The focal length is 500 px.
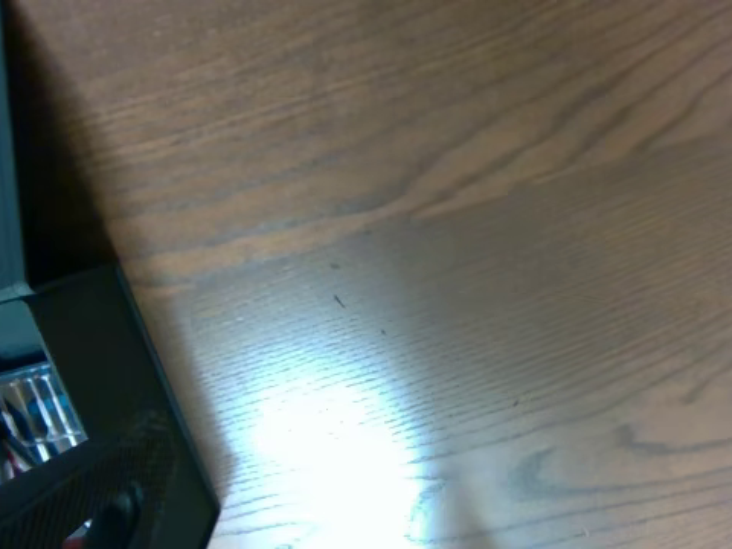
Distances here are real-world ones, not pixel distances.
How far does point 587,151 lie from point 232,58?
0.219 m

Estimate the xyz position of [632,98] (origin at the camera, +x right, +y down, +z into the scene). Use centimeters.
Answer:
(16.4, -10.8, 29.0)

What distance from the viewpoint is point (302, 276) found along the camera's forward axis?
1.024 ft

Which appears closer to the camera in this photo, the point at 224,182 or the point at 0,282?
the point at 0,282

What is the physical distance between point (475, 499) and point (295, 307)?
187 millimetres

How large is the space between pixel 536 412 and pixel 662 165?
0.182 metres

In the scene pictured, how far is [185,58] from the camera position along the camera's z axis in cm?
28.7

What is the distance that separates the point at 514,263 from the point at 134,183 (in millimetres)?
235

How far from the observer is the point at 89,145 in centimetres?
29.7

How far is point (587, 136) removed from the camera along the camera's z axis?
0.295 meters

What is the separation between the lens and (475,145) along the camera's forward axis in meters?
0.296

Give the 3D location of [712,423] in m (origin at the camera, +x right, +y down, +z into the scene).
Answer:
(0.250, 0.107, 0.335)

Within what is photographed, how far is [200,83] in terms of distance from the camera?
0.290 meters

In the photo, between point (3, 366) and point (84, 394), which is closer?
point (84, 394)

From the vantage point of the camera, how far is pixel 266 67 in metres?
0.288

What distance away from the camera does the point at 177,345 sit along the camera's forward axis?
1.053ft

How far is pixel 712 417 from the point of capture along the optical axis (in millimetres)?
334

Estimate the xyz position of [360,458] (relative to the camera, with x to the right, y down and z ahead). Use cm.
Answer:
(-0.3, 12.5, 33.7)

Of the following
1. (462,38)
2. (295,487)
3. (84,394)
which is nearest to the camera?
(84,394)

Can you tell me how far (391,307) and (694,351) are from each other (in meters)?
0.214

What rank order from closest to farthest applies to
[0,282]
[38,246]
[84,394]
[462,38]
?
[0,282] < [84,394] < [462,38] < [38,246]

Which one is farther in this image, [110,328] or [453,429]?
[453,429]

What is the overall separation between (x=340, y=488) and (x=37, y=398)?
0.647ft
